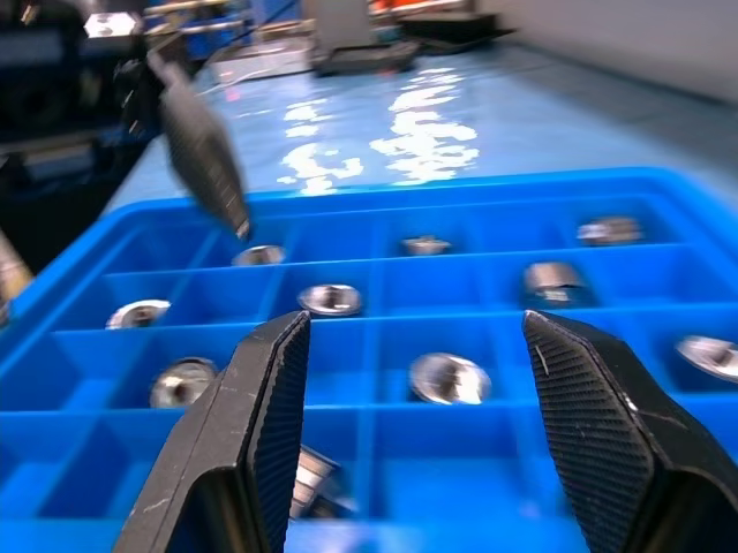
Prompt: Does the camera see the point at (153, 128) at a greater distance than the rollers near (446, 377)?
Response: No.

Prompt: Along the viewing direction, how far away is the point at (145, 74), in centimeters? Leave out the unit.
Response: 14

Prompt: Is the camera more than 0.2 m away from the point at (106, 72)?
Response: No.

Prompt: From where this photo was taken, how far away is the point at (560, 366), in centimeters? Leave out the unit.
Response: 9

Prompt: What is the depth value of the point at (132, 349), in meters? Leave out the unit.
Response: 0.22

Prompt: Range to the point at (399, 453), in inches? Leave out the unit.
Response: 7

